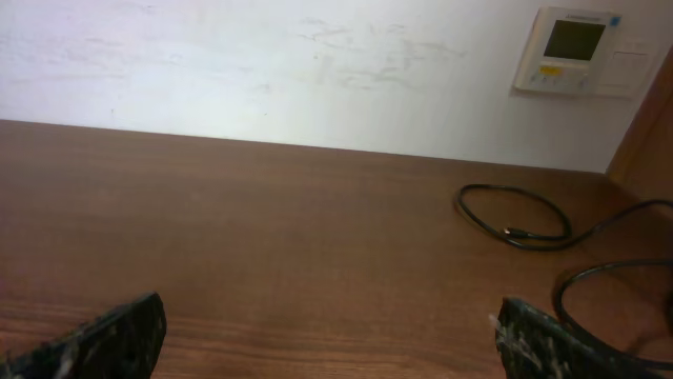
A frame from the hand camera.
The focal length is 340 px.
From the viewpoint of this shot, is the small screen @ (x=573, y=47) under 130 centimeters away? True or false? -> true
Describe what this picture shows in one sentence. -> A gripper's two dark fingers reach in over a brown wooden surface with a black cable on its right side, in front of a scuffed white wall with a control panel mounted on it.
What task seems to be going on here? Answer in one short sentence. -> The gripper may be about to handle the black cable, but the task isn't clear from this photo.
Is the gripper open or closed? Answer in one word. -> Open
